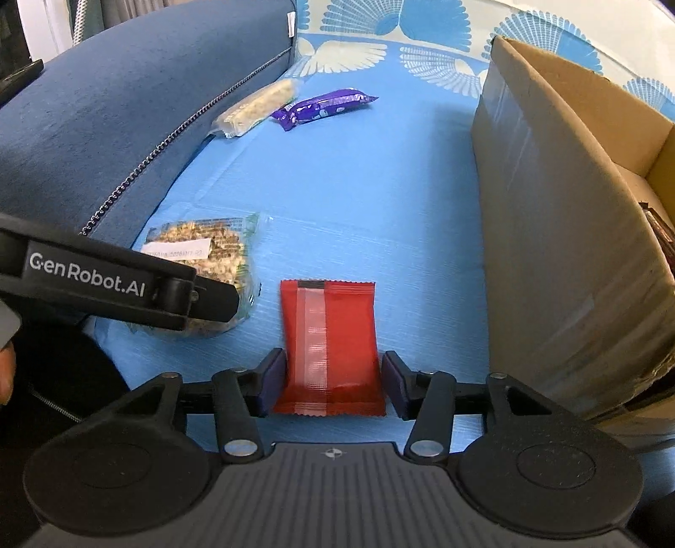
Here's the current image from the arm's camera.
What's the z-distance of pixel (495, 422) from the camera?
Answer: Around 0.06 metres.
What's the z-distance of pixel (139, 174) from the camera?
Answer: Around 0.22 metres.
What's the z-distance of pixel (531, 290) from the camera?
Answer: Around 0.13 metres.
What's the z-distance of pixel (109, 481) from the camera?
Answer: Around 0.04 metres.
